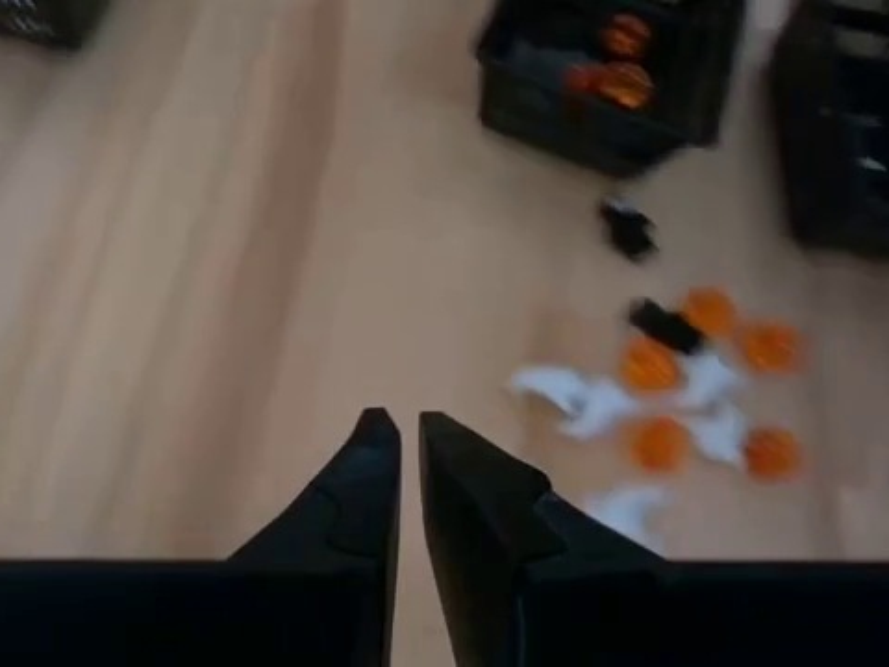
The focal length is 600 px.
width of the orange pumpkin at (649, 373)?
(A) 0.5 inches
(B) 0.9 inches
(B)
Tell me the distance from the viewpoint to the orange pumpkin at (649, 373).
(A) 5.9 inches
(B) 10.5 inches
(B)
